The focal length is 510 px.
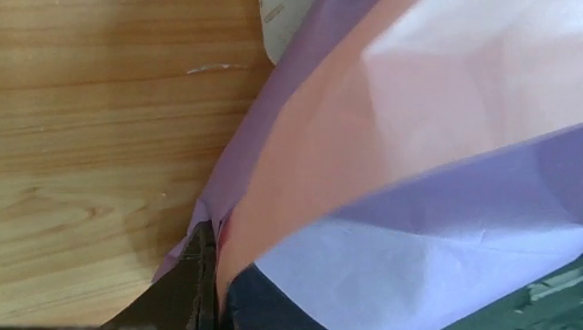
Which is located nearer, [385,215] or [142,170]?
[142,170]

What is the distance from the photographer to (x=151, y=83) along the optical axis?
0.133 metres

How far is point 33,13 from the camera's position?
112mm

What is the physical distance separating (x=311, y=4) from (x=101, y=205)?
83mm

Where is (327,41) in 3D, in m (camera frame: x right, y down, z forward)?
(0.009, -0.033, 0.137)

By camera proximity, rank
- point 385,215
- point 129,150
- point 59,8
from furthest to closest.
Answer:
1. point 385,215
2. point 129,150
3. point 59,8

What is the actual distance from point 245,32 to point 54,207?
7.2cm

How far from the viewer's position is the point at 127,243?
0.480 ft

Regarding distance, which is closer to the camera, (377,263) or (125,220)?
(125,220)

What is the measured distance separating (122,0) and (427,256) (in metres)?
0.137

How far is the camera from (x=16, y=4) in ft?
0.358

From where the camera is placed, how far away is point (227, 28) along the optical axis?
0.459ft

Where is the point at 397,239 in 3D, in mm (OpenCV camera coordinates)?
(37, 27, 188)

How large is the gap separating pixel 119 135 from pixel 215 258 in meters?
0.048

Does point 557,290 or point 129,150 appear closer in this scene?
point 129,150

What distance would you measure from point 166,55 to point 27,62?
35mm

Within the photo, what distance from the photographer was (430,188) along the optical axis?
193mm

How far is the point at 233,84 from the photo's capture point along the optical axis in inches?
5.78

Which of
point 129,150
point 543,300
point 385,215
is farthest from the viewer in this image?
point 543,300

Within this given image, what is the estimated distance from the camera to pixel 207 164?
0.152 metres

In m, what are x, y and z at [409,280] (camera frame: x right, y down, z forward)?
(0.042, 0.042, 0.191)

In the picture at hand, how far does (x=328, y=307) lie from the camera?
7.18 inches
